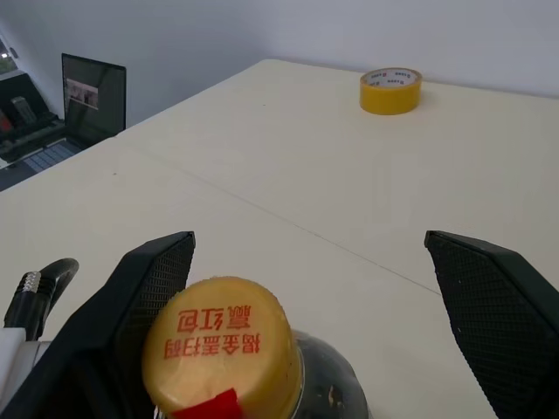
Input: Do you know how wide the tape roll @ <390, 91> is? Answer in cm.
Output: roughly 8.6 cm
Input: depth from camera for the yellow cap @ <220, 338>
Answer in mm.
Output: roughly 68 mm
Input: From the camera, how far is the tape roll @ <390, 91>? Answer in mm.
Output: roughly 503 mm
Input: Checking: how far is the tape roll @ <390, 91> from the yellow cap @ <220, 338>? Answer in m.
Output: roughly 0.511 m
